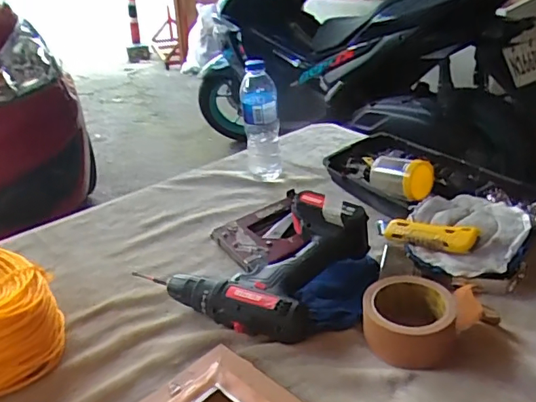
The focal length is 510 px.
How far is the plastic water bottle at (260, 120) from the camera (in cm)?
89.3
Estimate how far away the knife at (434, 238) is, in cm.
68.1
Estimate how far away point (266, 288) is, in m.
0.612
